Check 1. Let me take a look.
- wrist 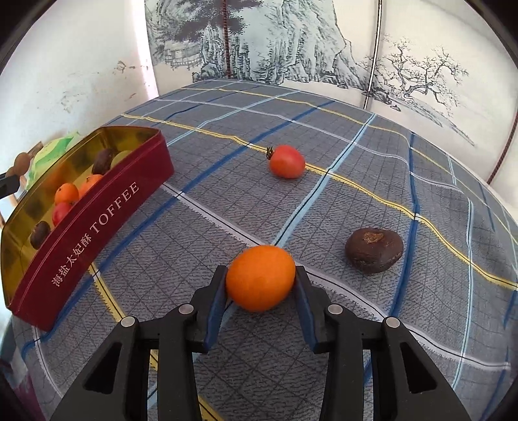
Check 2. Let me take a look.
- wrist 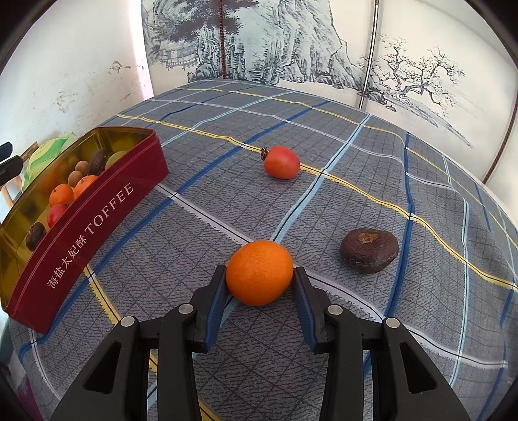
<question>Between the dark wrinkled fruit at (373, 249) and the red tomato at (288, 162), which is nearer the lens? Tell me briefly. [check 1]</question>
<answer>Going with the dark wrinkled fruit.</answer>
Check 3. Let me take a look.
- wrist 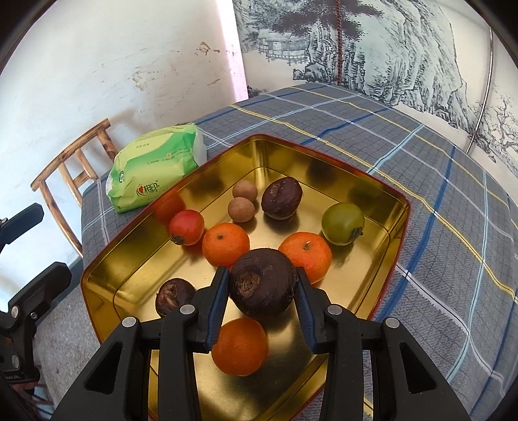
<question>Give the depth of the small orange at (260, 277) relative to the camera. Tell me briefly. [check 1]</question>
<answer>Approximately 9.6 cm.</answer>
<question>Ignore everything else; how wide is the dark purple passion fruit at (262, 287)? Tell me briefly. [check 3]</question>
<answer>Just about 3.5 cm.</answer>
